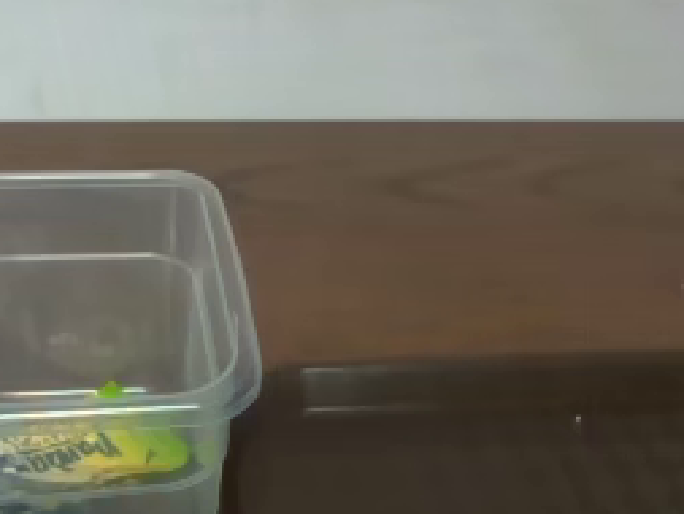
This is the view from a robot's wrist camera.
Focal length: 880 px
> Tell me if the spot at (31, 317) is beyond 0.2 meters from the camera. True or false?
True
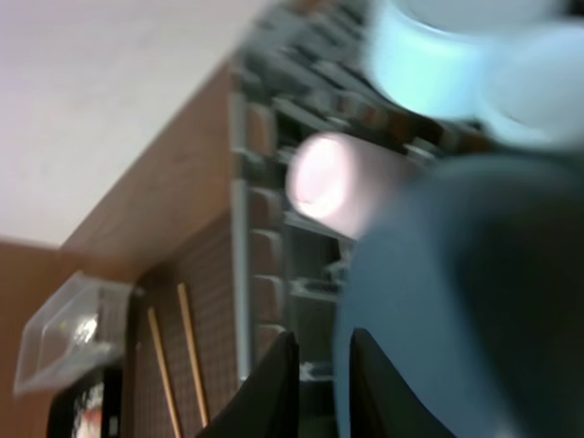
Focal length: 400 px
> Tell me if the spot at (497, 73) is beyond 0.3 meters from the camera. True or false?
False
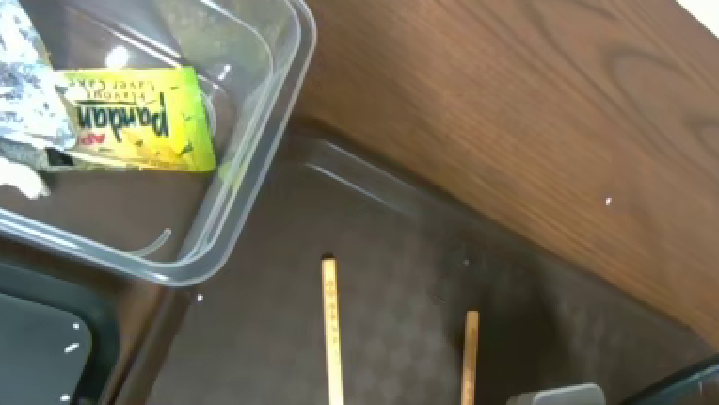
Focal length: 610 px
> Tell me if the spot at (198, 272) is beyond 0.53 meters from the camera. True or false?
False
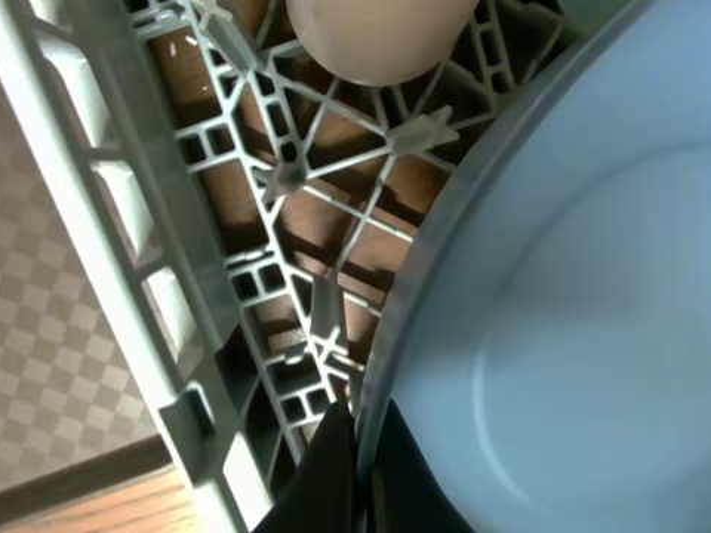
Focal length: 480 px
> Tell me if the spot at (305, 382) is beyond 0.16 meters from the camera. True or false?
True
